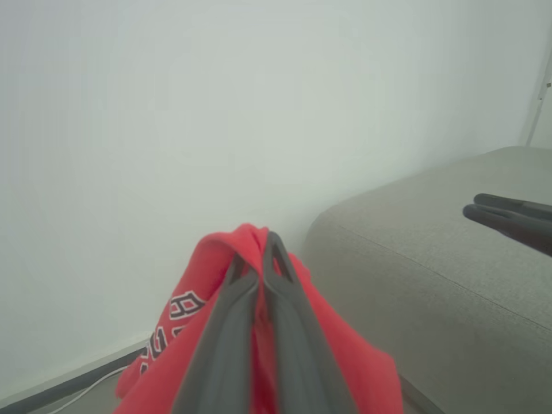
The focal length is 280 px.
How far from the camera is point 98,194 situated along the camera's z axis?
20.20 inches

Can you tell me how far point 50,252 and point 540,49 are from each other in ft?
6.385

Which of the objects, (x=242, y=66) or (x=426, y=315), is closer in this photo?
(x=426, y=315)

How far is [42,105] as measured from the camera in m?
0.424

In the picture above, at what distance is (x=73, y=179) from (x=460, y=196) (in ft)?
2.604

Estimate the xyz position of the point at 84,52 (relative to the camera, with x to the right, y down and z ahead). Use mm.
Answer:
(-303, -246, 432)

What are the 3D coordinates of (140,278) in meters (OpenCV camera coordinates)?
(-0.309, 0.163, 0.621)

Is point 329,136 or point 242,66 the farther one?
point 329,136

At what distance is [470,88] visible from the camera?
3.470ft

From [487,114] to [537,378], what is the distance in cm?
121.3

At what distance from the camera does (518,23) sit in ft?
3.516

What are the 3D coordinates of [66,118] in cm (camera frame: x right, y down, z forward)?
(-34.4, -14.7, 44.6)

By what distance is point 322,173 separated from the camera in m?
0.816

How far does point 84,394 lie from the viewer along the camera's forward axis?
1.887ft

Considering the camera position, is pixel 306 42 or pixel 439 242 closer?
pixel 439 242

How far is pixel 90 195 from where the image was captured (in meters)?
0.506

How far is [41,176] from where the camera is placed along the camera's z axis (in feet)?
1.487

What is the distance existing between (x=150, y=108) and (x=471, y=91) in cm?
114.3

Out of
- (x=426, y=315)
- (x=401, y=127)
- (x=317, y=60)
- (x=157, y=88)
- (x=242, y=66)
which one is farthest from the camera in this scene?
(x=401, y=127)

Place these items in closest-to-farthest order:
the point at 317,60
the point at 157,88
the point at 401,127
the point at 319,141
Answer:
the point at 157,88
the point at 317,60
the point at 319,141
the point at 401,127

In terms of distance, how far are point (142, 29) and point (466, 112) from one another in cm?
116.3

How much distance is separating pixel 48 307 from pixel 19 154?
0.310 metres

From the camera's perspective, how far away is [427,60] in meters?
0.872
